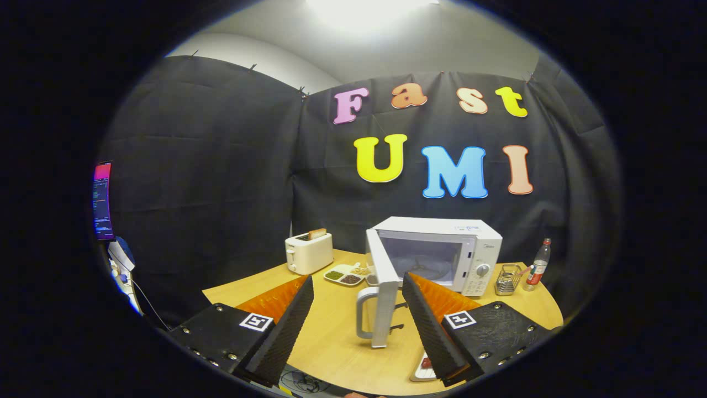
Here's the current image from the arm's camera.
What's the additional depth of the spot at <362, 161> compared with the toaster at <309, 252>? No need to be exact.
13 in

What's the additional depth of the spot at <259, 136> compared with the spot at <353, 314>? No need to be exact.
18 in

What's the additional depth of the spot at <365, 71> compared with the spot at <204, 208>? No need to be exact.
54 in

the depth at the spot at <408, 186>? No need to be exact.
35 in

